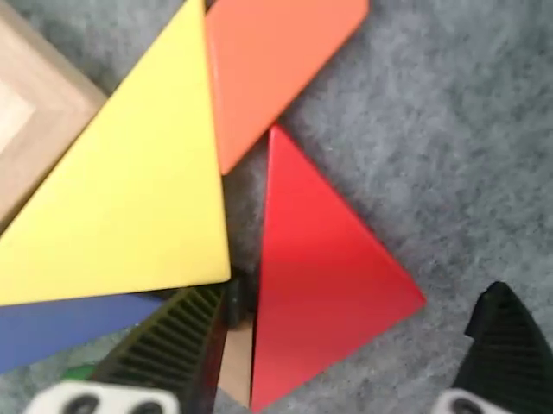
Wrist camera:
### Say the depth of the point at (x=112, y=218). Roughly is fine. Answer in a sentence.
From the viewpoint of this photo, the point at (x=112, y=218) is 0.10 meters away.

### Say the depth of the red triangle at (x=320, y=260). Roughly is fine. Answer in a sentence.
From the viewpoint of this photo, the red triangle at (x=320, y=260) is 0.11 meters away.

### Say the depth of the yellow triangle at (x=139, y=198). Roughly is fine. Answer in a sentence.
From the viewpoint of this photo, the yellow triangle at (x=139, y=198) is 0.10 meters away.

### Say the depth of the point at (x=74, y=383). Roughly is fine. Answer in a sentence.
From the viewpoint of this photo, the point at (x=74, y=383) is 0.07 meters away.

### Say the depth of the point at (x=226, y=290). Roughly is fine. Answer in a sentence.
From the viewpoint of this photo, the point at (x=226, y=290) is 0.11 meters away.

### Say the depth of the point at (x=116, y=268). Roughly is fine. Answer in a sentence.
From the viewpoint of this photo, the point at (x=116, y=268) is 0.10 meters away.

